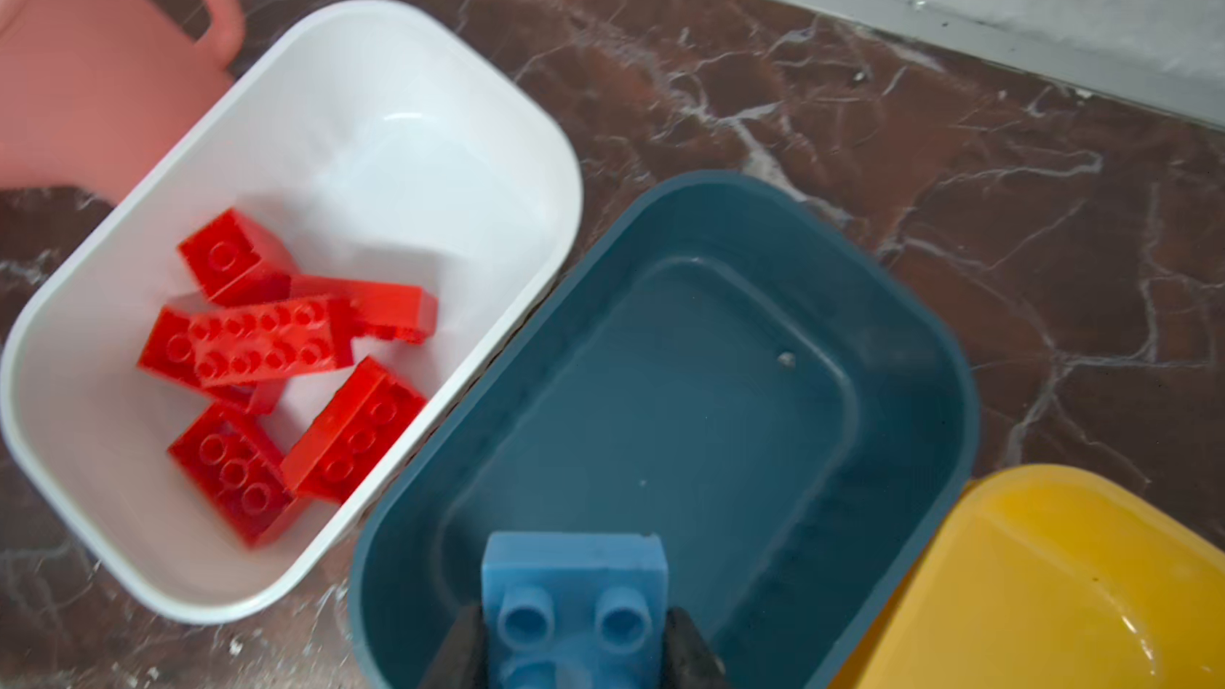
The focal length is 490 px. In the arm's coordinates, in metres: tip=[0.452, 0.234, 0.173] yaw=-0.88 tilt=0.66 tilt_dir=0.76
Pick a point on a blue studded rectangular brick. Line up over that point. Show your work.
Blue studded rectangular brick: pixel (573, 591)
Going straight down, the gripper lands at: (562, 628)
Error right in the picture ~ 0.003 m
Error up in the picture ~ 0.009 m
Picture right, in the arm's axes = (cos(yaw), sin(yaw)) = (cos(-0.88), sin(-0.88)) = (0.637, -0.771)
Picture up, in the arm's axes = (-sin(yaw), cos(yaw)) = (0.771, 0.637)
Move = error right * picture right + error up * picture up = 0.003 * (0.637, -0.771) + 0.009 * (0.771, 0.637) = (0.009, 0.003) m
Target = tip + move = (0.452, 0.234) + (0.009, 0.003) = (0.461, 0.237) m
Distance to move = sqrt(0.009**2 + 0.003**2) = 0.009 m
Lined up before moving (within 0.02 m)? 0.009 < 0.02, so yes
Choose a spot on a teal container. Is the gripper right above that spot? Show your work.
Teal container: pixel (728, 396)
Going straight down, the gripper lands at: (562, 628)
Error right in the picture ~ 0.078 m
Error up in the picture ~ 0.056 m
Picture right, in the arm's axes = (cos(yaw), sin(yaw)) = (cos(-0.88), sin(-0.88)) = (0.637, -0.771)
Picture up, in the arm's axes = (-sin(yaw), cos(yaw)) = (0.771, 0.637)
Move = error right * picture right + error up * picture up = 0.078 * (0.637, -0.771) + 0.056 * (0.771, 0.637) = (0.093, -0.024) m
Target = tip + move = (0.452, 0.234) + (0.093, -0.024) = (0.545, 0.210) m
Distance to move = sqrt(0.093**2 + (-0.024)**2) = 0.096 m
Lined up (within 0.02 m)? 0.096 >= 0.02, so no
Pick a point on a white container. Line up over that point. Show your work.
White container: pixel (408, 172)
Going straight down, the gripper lands at: (562, 628)
Error right in the picture ~ -0.095 m
Error up in the picture ~ 0.176 m
Picture right, in the arm's axes = (cos(yaw), sin(yaw)) = (cos(-0.88), sin(-0.88)) = (0.637, -0.771)
Picture up, in the arm's axes = (-sin(yaw), cos(yaw)) = (0.771, 0.637)
Move = error right * picture right + error up * picture up = -0.095 * (0.637, -0.771) + 0.176 * (0.771, 0.637) = (0.075, 0.185) m
Target = tip + move = (0.452, 0.234) + (0.075, 0.185) = (0.527, 0.419) m
Distance to move = sqrt(0.075**2 + 0.185**2) = 0.200 m
Lined up before moving (within 0.02 m)? 0.200 >= 0.02, so no
